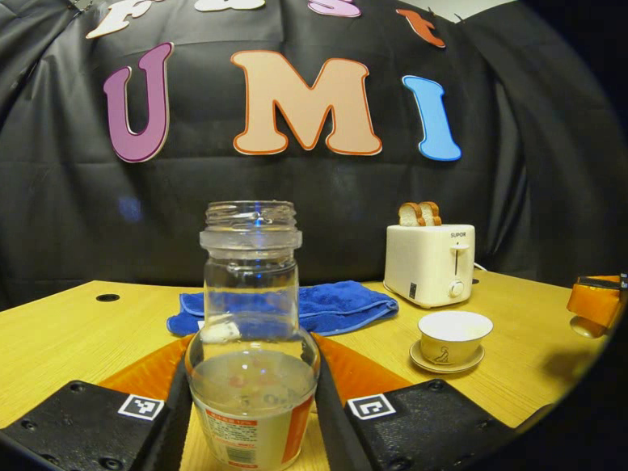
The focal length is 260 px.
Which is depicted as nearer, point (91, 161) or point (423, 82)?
point (91, 161)

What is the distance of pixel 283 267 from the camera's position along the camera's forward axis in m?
0.095

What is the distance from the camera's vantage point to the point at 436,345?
213 millimetres

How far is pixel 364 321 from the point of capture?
37.3cm

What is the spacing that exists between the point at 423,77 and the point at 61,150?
3.452 feet

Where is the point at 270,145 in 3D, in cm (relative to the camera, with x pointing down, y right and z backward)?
(-21.4, -8.5, -50.7)

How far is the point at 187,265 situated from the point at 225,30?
2.326 feet

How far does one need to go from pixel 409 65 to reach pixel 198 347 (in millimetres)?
856

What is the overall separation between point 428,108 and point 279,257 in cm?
71.3

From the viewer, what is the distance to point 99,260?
0.476 m

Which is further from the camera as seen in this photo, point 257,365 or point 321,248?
point 321,248

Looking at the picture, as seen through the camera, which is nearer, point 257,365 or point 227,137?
point 257,365

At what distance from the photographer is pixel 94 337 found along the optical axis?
0.792 feet

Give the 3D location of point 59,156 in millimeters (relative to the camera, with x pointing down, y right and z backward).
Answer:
(-239, -655, -399)

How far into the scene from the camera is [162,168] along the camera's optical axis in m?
0.478

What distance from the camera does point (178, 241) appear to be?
0.523m

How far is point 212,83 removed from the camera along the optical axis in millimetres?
461

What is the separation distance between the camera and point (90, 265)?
46.9 cm

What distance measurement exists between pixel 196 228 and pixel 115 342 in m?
0.335

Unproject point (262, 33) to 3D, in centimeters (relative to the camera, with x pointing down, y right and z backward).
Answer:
(-59.6, -9.3, -46.9)

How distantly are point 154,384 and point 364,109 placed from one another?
657 millimetres
